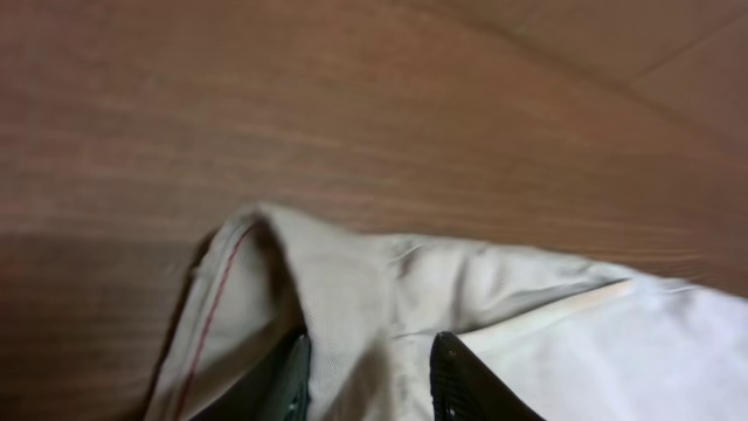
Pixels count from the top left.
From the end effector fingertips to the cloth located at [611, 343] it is 7 in.
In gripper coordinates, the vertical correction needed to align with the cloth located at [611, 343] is 3 in down.
